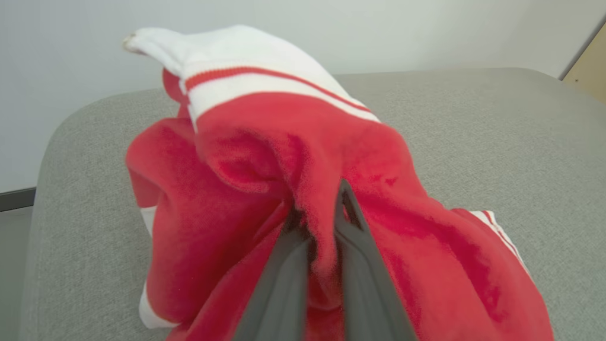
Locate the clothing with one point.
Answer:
[297,161]

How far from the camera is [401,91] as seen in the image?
42.8 cm

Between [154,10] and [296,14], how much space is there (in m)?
0.249

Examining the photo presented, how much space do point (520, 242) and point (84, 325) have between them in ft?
1.062

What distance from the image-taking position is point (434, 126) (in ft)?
1.188

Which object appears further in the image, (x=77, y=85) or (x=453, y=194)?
(x=77, y=85)

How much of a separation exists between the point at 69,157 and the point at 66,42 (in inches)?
13.44

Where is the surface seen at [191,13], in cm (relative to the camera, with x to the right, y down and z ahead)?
(-18.8, -26.5, 52.9)

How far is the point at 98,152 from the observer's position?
273mm

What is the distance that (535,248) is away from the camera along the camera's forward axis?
239mm

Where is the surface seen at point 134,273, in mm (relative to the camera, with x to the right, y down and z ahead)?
(-114, 69, 194)

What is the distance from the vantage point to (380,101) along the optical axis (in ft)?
1.304

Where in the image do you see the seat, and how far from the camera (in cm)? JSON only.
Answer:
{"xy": [464, 120], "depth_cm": 38.1}

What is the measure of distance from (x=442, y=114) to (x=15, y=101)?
0.682m

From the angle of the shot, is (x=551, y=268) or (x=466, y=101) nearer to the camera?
(x=551, y=268)

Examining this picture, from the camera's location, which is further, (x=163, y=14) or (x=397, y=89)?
(x=163, y=14)

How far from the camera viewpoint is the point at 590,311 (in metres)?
0.200

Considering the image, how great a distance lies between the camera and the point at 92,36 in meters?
0.497

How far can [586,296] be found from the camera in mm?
209
